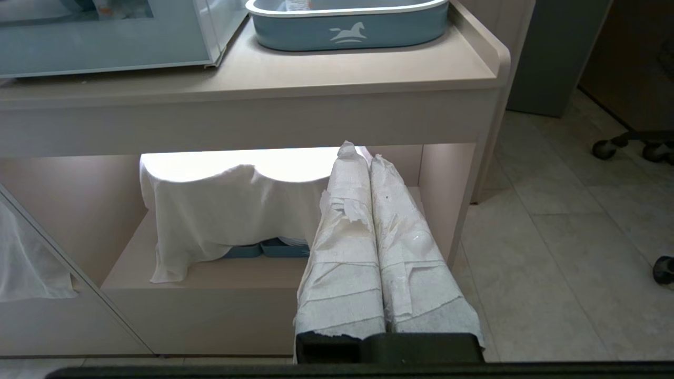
The estimated depth of the point at (476, 80) from the camera is 44.5 centimeters.
From the lens, the point at (477, 199) is about 147.4 centimeters away.
The 3D distance between the point at (477, 199) and the point at (476, 80) comes to 112.7 centimeters.
